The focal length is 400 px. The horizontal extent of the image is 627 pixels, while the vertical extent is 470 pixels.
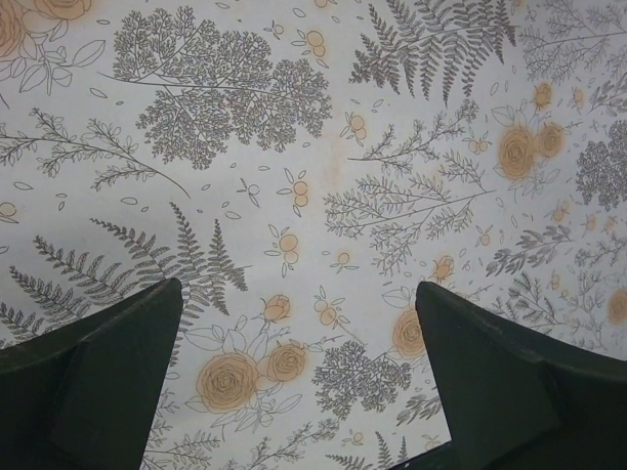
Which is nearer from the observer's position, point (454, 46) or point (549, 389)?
point (549, 389)

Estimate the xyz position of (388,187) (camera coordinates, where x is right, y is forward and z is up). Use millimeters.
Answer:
(54, 292, 34)

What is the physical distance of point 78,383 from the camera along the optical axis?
0.08m

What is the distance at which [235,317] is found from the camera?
255mm

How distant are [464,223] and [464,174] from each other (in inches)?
1.53

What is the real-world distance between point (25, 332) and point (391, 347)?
0.24m

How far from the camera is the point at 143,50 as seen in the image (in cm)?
22.0

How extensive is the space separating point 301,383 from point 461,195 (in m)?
0.19

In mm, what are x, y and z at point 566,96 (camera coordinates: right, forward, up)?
(221, 355, 121)

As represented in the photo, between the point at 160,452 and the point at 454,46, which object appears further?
the point at 454,46

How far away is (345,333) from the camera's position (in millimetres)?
289

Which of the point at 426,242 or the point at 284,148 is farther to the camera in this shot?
the point at 426,242

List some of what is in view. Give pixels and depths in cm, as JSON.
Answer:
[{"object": "leaf-printed countertop", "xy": [310, 144], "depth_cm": 26.4}]

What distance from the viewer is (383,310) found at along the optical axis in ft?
0.99

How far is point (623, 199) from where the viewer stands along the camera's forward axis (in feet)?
1.32

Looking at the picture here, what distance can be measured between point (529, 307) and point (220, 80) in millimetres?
321

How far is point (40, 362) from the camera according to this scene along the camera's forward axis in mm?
71

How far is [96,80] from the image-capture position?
0.21 metres
